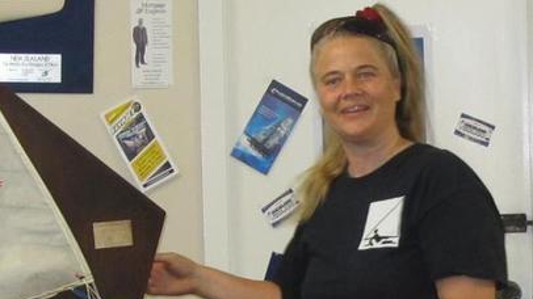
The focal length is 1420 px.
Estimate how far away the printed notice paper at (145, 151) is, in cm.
361.7
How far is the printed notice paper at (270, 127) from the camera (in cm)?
370.1
